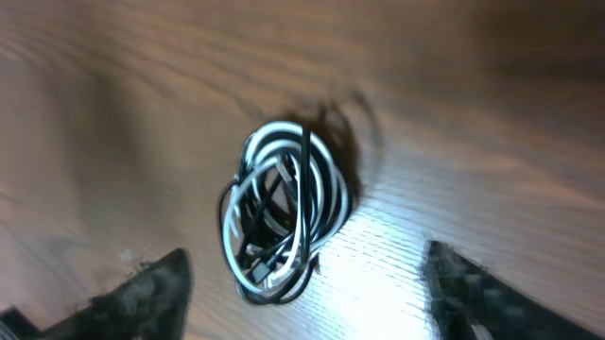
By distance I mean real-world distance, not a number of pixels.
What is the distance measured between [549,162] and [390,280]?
3.93 inches

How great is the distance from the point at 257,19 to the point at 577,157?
18.1 cm

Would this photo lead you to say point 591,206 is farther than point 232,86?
No

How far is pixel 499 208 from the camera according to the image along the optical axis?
0.148 metres

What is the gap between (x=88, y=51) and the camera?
10.92 inches

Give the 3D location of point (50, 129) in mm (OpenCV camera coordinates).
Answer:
(-273, -42, 332)

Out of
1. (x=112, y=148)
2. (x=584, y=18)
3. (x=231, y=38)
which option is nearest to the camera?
(x=584, y=18)

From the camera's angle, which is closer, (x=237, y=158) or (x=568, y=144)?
(x=568, y=144)

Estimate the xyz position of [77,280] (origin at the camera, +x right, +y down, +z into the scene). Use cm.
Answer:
(-26.8, 13.5, 36.5)

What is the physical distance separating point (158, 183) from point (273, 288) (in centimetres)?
14.4

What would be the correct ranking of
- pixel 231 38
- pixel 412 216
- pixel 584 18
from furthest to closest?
pixel 231 38 > pixel 412 216 > pixel 584 18

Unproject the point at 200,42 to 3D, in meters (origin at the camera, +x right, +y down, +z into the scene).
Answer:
(-0.070, -0.089, 0.215)

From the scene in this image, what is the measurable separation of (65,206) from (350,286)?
1.105ft

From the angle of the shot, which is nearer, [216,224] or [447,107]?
[447,107]

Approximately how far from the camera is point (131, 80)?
0.841 ft

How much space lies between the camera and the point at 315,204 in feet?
0.531

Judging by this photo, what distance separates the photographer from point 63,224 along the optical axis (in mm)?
356

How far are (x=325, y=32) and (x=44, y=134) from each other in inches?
13.60

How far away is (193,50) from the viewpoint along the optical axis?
21.9 cm

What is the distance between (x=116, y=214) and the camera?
0.985 ft

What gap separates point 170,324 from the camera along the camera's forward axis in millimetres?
84

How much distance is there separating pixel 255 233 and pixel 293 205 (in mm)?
31

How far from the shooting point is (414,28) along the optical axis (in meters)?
0.151
